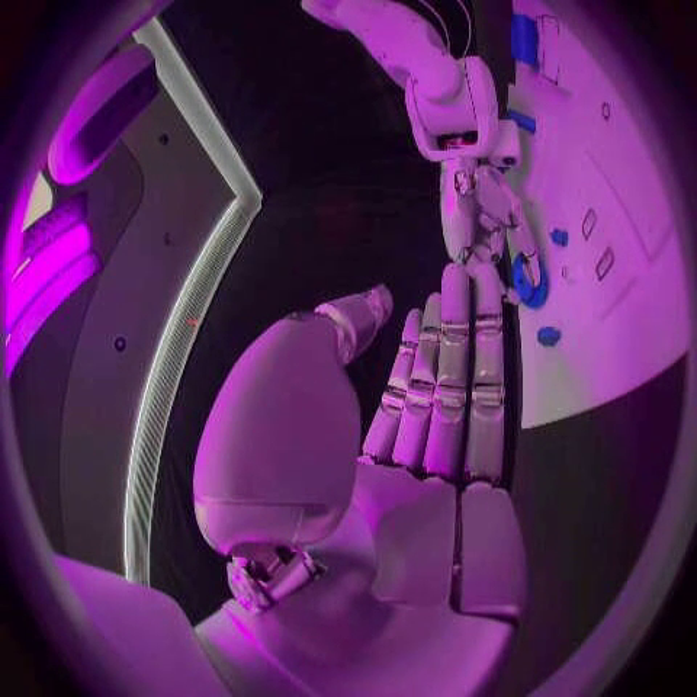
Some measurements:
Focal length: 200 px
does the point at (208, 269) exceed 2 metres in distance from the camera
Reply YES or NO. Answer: NO
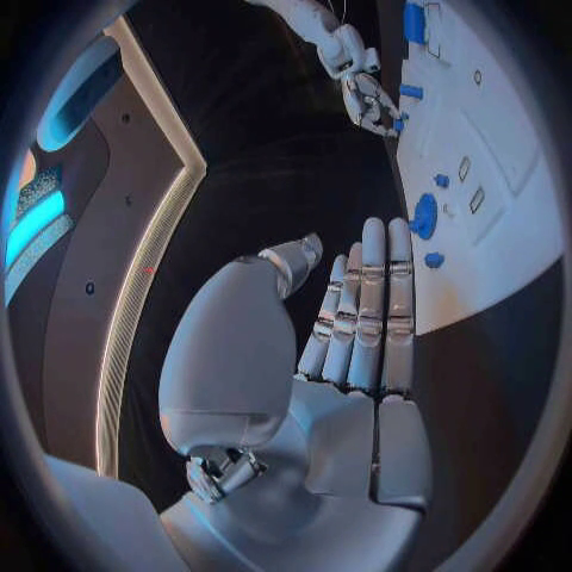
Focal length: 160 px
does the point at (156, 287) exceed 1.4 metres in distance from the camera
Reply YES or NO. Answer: NO
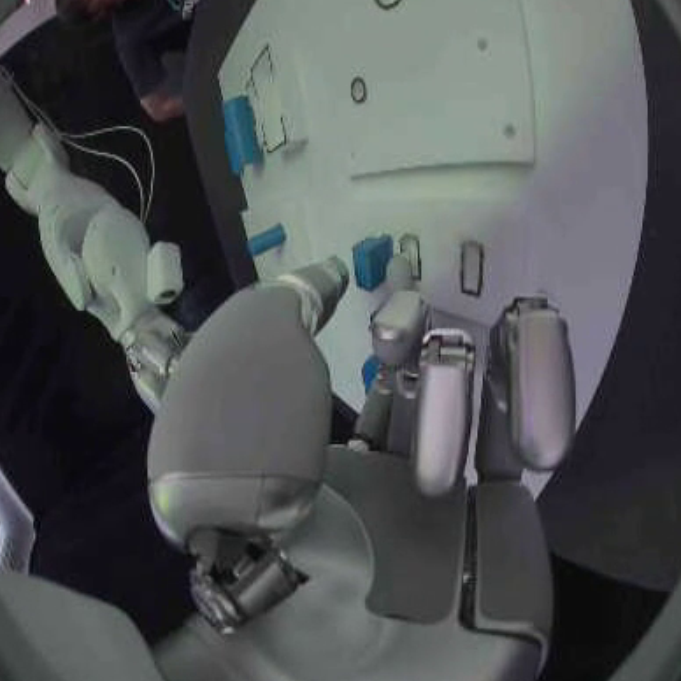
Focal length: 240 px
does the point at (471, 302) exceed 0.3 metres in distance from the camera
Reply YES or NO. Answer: NO
